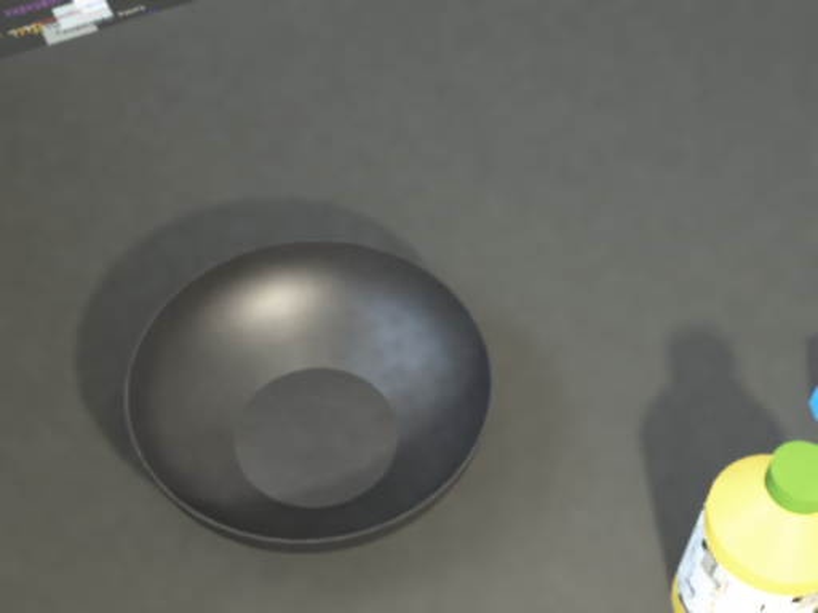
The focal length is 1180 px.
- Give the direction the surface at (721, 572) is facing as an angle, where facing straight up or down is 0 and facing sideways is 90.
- About 90 deg.
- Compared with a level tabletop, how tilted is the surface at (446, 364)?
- About 45 deg.
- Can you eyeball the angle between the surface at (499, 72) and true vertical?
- About 90 deg.
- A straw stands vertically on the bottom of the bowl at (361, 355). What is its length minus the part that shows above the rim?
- About 5.8 centimetres.
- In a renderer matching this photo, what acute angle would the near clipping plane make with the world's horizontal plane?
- About 38 deg.
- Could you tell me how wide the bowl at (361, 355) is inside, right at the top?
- About 19.4 centimetres.
